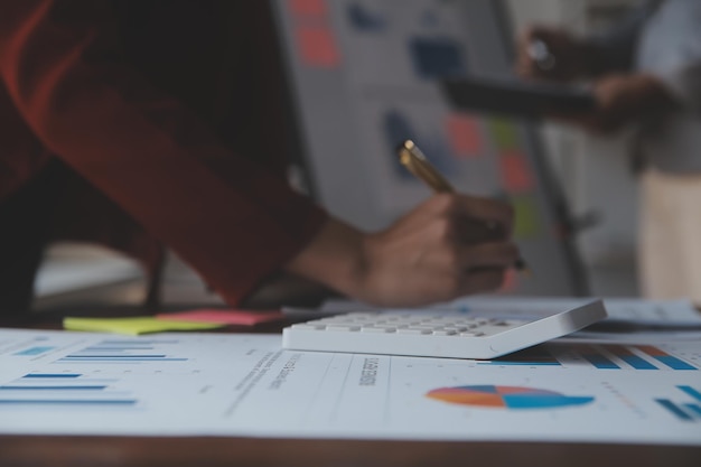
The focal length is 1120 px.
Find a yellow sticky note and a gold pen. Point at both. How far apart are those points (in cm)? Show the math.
Yellow sticky note: pixel (133, 325), depth ≈ 67.7 cm
Gold pen: pixel (435, 180), depth ≈ 76.1 cm
Offset across the image ≈ 21.0 cm
Depth offset = 76.1 − 67.7 = 8.4 cm
Straight-line distance = √(offset across the image² + depth offset²) = √(21.0² + 8.4²) = 22.6 cm
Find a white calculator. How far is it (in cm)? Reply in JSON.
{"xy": [437, 332], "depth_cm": 59.5}
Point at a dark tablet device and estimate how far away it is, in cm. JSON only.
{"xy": [516, 96], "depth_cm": 122.8}
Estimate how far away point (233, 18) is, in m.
0.96
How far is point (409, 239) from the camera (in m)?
0.73
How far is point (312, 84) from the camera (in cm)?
126.5
